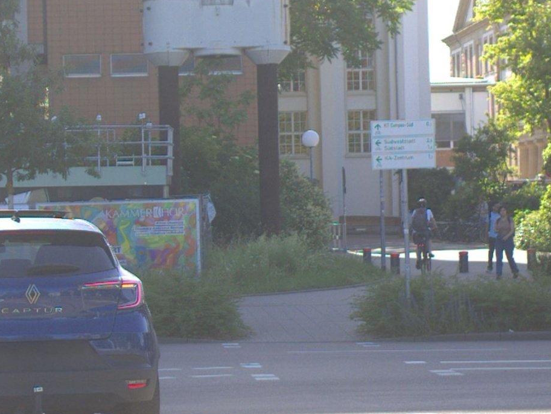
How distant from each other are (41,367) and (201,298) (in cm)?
1968

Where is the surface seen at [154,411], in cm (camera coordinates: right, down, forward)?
(-78, 132, 1337)

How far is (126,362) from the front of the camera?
13.1 metres

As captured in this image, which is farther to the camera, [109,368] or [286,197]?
[286,197]

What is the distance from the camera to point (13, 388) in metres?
12.8

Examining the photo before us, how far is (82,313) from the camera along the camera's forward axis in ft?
42.7

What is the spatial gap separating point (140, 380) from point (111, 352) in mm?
264

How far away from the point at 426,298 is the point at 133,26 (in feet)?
133

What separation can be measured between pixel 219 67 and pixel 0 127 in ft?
86.0

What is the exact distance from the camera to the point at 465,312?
1250 inches

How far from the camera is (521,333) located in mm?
31381

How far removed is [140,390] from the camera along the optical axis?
13.1 metres

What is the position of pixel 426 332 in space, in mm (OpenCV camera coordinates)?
(2315, 1905, 31714)

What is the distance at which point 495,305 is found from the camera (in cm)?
3216

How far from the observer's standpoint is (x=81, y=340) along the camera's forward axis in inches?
510

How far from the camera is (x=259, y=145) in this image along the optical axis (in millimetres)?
60186

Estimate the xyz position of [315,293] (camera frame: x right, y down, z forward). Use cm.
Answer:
(80, 170, 4086)

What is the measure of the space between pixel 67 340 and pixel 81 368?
0.66 feet

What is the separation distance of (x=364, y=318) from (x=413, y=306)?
3266 millimetres
